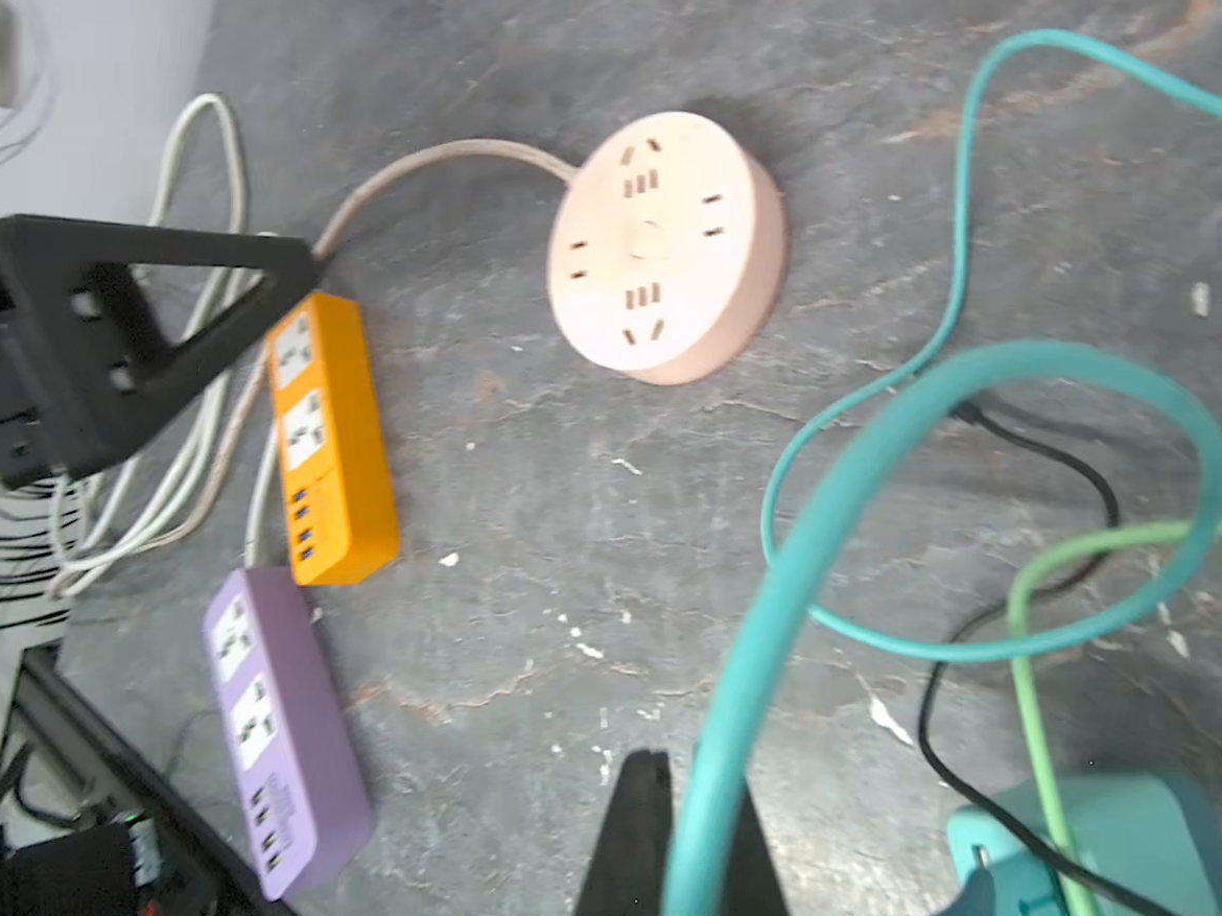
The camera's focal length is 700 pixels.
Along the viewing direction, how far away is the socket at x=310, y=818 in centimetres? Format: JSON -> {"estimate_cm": 33.0}
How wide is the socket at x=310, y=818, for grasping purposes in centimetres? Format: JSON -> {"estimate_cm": 6.4}
